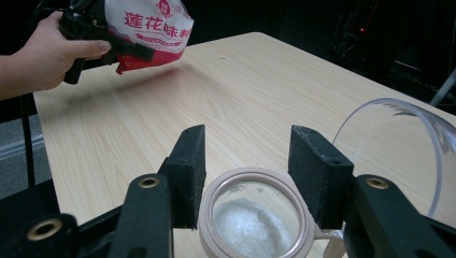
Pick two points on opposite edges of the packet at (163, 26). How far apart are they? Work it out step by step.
Real span ≈ 13.0 cm
Edges: (117, 36), (193, 20)
Span in pixels = sqrt((193 - 117)^2 + (36 - 20)^2) = 78 px
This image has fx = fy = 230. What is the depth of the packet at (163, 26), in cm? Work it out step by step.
Distance from the camera = focal length * real span / span in pixels = 230 * 13.0 / 78 = 38.3 cm
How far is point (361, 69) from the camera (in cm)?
181.2
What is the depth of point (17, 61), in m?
0.31
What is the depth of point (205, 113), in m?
0.40
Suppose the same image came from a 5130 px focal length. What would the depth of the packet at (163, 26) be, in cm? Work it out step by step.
Distance from the camera = focal length * real span / span in pixels = 5130 * 13.0 / 78 = 855.0 cm
